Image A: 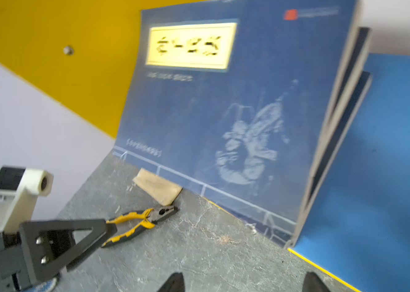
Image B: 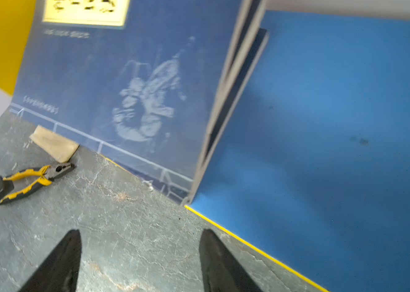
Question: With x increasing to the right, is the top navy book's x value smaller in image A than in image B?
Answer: no

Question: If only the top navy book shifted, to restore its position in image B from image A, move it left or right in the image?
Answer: left

